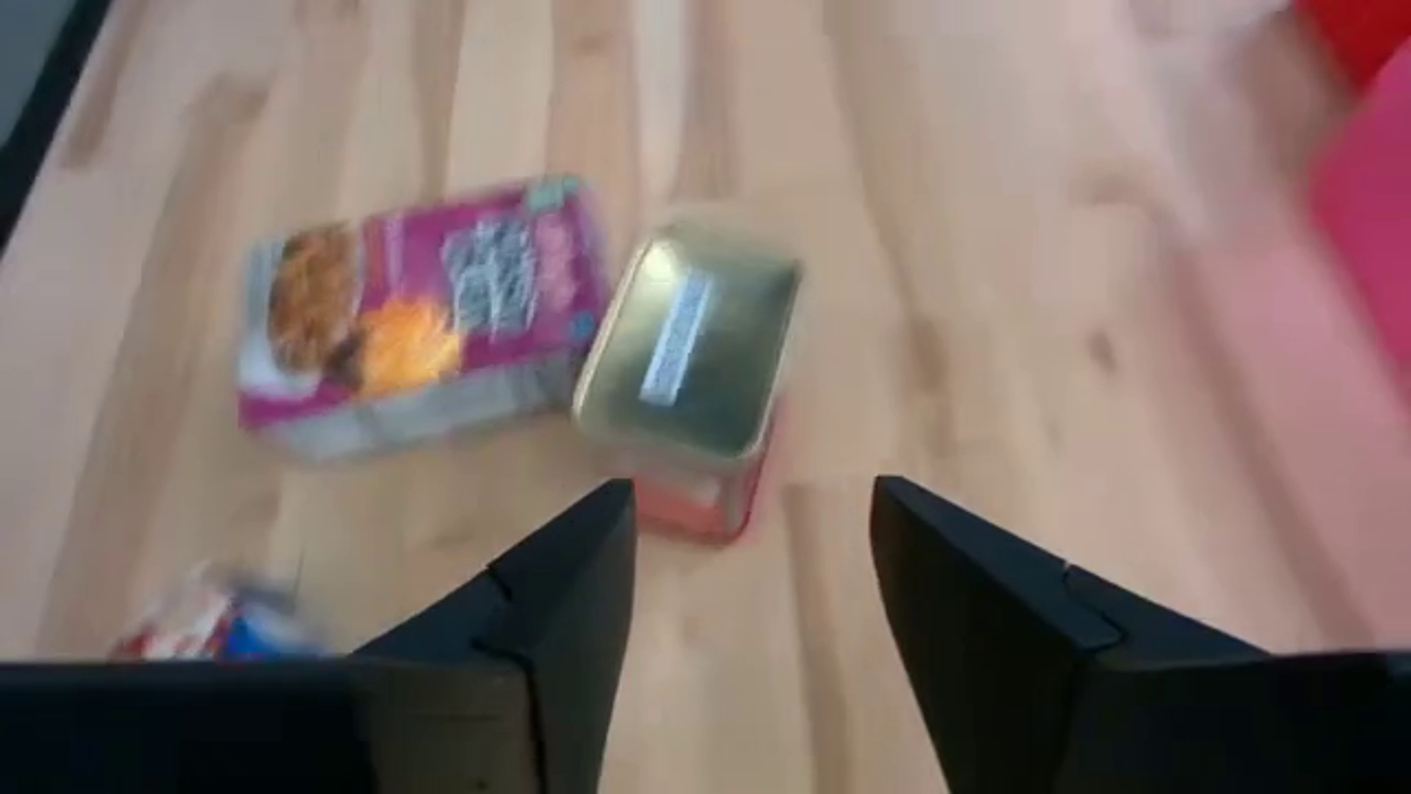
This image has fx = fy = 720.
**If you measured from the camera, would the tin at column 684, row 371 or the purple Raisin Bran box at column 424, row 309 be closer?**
tin

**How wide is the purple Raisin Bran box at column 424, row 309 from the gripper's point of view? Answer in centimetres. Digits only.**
8.0

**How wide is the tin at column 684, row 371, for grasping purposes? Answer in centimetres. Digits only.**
5.0

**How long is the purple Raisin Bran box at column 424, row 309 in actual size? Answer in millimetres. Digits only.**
121

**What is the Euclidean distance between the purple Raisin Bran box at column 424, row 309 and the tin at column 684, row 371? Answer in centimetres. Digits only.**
10.5

